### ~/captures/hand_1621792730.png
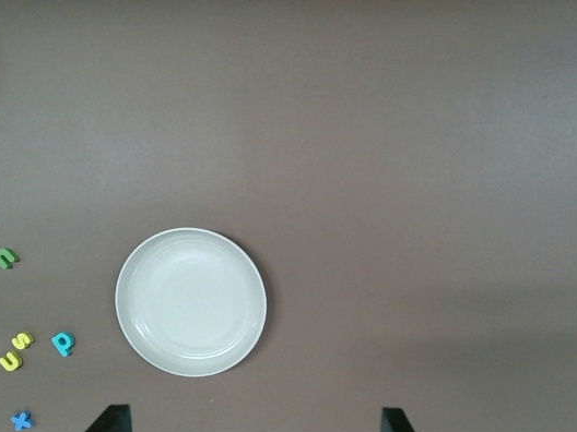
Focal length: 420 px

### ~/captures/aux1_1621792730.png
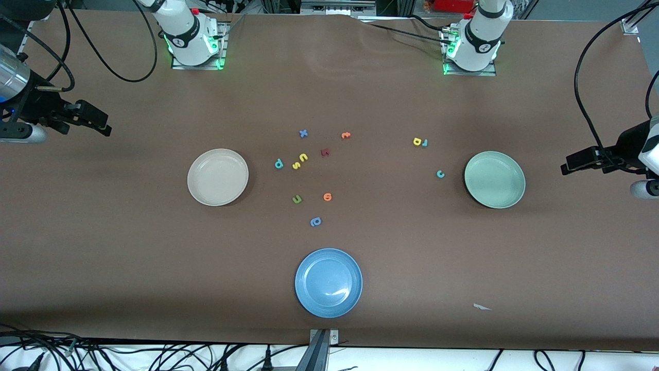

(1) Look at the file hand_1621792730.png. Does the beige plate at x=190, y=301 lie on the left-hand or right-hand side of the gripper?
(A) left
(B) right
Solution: (A) left
